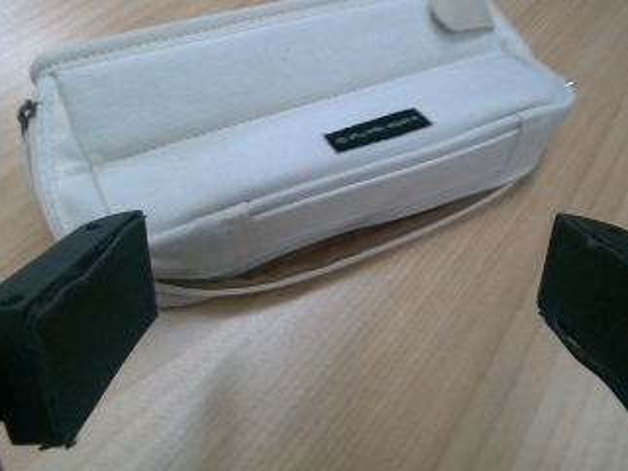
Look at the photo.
> What depth does the camera see the point at column 287, row 93 at?
Somewhere near 16 cm.
> Find out if the pencil case at column 297, row 148 is farther than 20 cm from the camera
Nope.
> the depth at the small black label at column 377, row 128?
Roughly 16 cm.
